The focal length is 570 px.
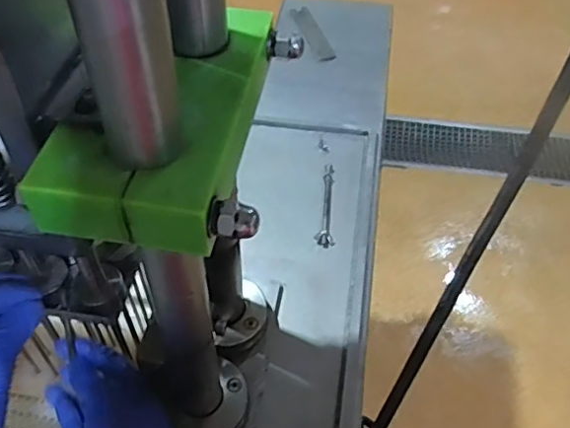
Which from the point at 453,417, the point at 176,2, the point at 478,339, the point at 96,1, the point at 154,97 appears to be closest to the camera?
the point at 96,1

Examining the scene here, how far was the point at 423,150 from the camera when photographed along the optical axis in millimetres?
2334

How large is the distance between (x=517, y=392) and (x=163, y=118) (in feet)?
5.11

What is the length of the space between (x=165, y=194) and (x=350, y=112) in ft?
1.89

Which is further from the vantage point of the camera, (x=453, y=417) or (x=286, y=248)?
(x=453, y=417)

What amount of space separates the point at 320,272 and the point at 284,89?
32.4 centimetres

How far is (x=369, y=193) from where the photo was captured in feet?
2.22

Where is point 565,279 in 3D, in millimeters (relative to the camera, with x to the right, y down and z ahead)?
(867, 204, 1772)

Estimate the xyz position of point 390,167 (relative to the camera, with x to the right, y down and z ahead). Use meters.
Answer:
(0.414, -0.184, 2.261)

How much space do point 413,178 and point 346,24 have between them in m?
1.44

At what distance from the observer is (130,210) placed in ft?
0.80

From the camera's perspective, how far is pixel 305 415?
0.49 metres

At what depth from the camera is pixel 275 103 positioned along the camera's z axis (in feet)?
2.58

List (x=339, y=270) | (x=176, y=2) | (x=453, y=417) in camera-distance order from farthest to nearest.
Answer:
1. (x=453, y=417)
2. (x=339, y=270)
3. (x=176, y=2)

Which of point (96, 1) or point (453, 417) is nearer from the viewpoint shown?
point (96, 1)

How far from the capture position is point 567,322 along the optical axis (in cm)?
168.3

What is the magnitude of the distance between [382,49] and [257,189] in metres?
0.35

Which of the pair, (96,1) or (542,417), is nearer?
(96,1)

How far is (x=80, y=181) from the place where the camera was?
0.25 m

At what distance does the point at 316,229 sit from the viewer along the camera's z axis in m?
0.64

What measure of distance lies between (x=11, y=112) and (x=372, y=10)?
783 millimetres

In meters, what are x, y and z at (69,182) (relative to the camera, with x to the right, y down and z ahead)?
(-0.095, -0.014, 0.247)

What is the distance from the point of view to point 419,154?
7.679ft
